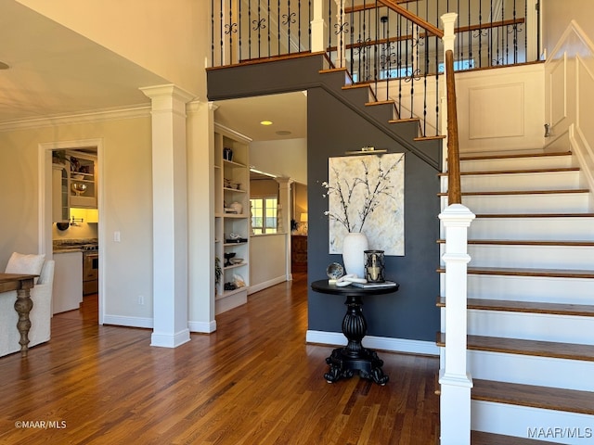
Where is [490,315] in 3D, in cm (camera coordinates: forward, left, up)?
(238, -120, -58)

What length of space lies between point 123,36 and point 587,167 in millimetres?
3930

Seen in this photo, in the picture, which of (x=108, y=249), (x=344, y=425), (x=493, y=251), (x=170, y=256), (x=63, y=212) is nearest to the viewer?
(x=344, y=425)

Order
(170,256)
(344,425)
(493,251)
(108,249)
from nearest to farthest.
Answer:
(344,425)
(493,251)
(170,256)
(108,249)

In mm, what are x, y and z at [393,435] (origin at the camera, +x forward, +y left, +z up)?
(2223, -561, -1233)

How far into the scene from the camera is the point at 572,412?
6.13ft

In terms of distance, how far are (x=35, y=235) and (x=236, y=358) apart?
341cm

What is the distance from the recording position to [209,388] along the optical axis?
2.85 metres

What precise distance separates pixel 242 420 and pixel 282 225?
6.09 meters

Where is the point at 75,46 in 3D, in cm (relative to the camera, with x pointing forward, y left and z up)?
(292, 168, 134)

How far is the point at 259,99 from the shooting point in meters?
4.15

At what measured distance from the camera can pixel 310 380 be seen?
3.00 m

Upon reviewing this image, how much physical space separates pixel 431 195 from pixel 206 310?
8.77 ft

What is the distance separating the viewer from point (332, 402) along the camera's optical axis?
2631mm

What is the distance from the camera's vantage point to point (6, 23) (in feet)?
8.41

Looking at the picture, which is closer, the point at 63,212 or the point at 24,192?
the point at 24,192

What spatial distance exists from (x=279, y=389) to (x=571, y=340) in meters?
1.91

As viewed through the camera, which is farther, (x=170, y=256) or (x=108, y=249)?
(x=108, y=249)

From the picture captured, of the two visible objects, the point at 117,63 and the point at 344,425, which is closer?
the point at 344,425

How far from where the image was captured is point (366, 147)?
3.71 meters

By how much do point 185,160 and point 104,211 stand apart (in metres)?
1.43

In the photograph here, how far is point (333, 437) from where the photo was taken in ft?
7.25

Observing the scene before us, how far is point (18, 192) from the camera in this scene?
16.9 ft
